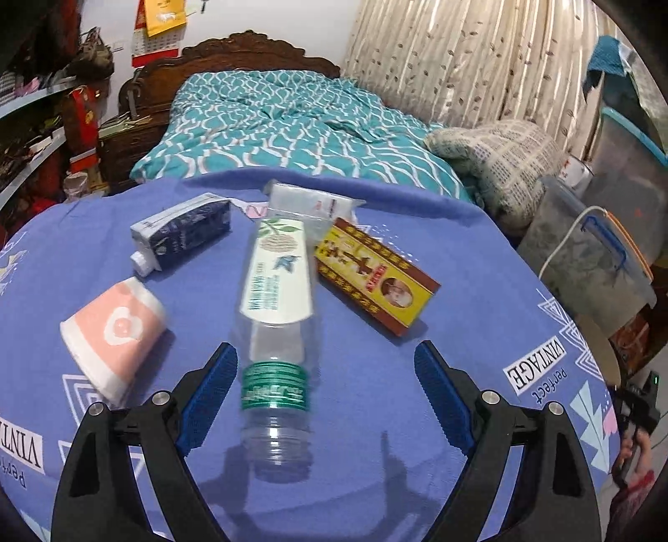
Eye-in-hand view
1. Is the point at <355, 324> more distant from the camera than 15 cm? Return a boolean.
true
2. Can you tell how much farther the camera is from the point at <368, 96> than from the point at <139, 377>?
132.9 cm
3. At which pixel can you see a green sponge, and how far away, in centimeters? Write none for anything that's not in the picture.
none
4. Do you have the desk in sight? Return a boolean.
true
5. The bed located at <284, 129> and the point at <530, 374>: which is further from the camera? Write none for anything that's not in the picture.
the bed located at <284, 129>
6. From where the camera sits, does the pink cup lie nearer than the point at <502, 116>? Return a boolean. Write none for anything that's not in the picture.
true
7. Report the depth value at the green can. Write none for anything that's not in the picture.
none
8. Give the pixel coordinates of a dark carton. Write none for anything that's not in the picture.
<182, 234>
